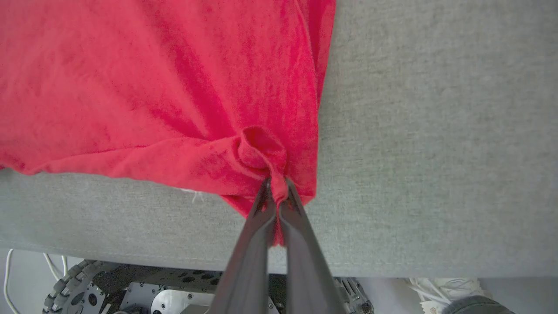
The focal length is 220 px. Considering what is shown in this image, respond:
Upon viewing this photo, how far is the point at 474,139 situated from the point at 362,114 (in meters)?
0.06

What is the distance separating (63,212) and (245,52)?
0.20 m

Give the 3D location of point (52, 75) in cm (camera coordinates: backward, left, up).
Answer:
(-14.8, 16.4, 5.9)

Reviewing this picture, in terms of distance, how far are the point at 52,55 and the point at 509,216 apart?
1.010ft

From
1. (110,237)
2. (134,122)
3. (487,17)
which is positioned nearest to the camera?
(487,17)

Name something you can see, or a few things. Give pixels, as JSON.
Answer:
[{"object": "red hem", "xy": [262, 151]}]

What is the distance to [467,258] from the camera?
117mm

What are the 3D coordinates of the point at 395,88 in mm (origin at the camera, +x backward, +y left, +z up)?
(-109, -60, 35)

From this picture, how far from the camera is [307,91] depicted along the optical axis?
0.372 ft

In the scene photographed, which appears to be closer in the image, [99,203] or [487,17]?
[487,17]

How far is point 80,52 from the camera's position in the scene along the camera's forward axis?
143mm

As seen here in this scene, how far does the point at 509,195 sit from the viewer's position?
0.348 feet

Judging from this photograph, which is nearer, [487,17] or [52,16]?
[487,17]

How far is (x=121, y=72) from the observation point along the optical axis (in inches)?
5.47

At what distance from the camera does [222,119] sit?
128 mm

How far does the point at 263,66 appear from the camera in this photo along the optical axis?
0.390ft

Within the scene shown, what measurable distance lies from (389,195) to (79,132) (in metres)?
0.21

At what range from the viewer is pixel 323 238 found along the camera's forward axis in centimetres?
12.8
